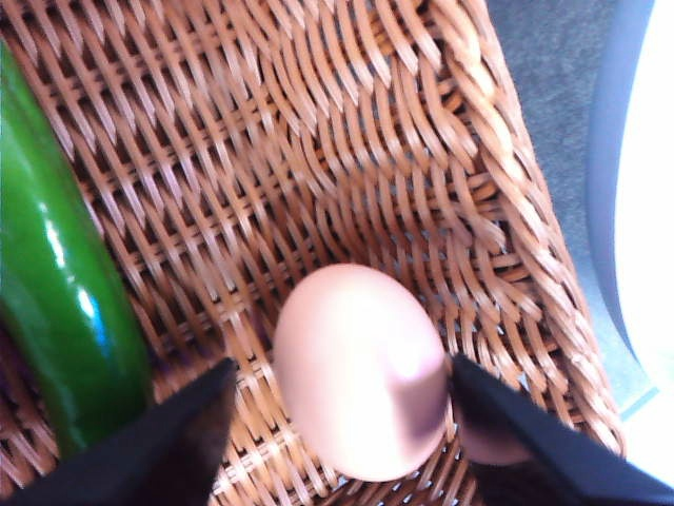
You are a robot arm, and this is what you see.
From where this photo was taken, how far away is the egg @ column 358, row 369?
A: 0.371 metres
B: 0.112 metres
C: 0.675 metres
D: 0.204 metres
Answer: B
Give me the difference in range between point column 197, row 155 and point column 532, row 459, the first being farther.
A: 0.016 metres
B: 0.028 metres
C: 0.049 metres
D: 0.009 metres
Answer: C
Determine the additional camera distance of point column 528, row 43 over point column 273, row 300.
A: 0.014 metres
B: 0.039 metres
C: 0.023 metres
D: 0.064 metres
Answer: B
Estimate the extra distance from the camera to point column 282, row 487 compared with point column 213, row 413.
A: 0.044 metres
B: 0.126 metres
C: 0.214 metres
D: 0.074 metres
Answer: A
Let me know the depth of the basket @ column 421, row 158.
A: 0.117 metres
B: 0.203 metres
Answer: A
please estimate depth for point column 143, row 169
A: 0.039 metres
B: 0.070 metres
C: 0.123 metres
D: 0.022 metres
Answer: C
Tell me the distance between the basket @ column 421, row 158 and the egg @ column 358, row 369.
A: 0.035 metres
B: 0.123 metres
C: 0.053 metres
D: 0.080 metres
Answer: C
